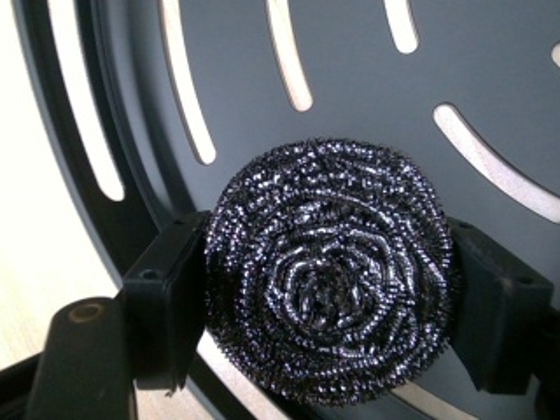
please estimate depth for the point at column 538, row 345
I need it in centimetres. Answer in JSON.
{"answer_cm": 6.8}
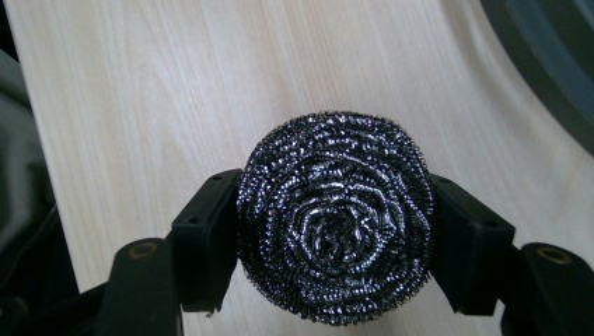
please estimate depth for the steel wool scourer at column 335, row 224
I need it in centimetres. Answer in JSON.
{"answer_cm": 7.7}
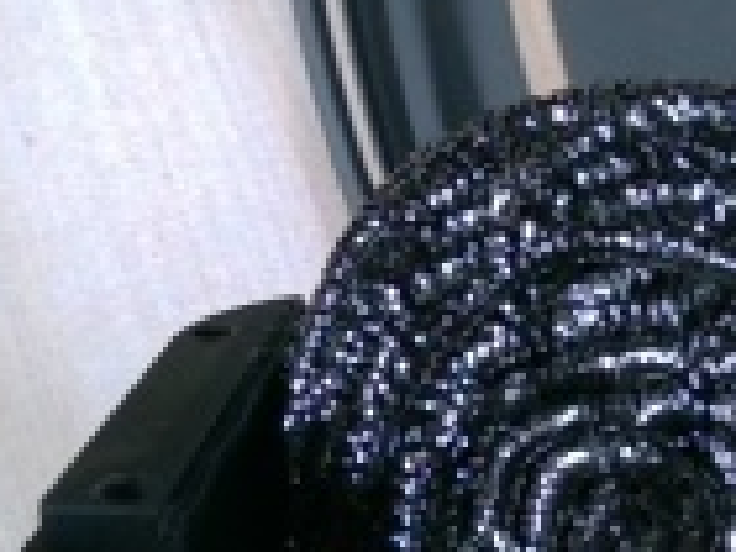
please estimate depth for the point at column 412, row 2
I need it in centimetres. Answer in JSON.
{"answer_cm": 20.2}
